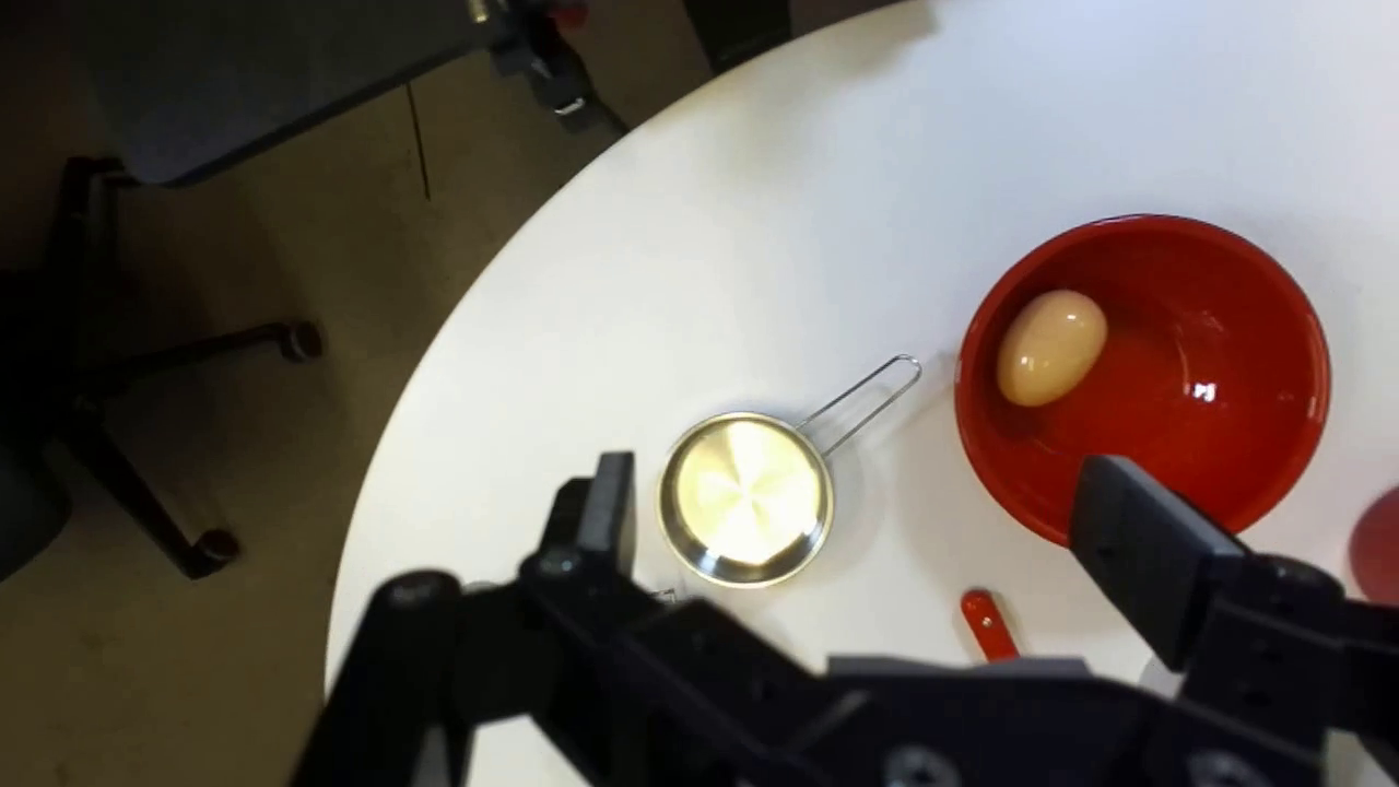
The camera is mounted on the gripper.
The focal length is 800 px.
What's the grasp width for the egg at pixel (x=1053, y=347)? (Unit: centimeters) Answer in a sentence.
The width across the egg at pixel (x=1053, y=347) works out to 4.7 centimeters.
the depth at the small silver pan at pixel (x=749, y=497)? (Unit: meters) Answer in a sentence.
The estimated depth of the small silver pan at pixel (x=749, y=497) from the camera is 0.476 meters.
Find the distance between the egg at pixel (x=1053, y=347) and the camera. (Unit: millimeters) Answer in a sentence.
The distance from the camera to the egg at pixel (x=1053, y=347) is 416 millimeters.
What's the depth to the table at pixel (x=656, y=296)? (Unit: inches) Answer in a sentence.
The table at pixel (x=656, y=296) has a depth from the camera of 18.9 inches.
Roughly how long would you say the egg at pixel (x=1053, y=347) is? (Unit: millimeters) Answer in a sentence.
Taking its longest dimension, the egg at pixel (x=1053, y=347) measures about 66 millimeters.
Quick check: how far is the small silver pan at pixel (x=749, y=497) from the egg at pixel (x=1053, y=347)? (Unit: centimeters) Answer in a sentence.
The small silver pan at pixel (x=749, y=497) and the egg at pixel (x=1053, y=347) are 18.6 centimeters apart.
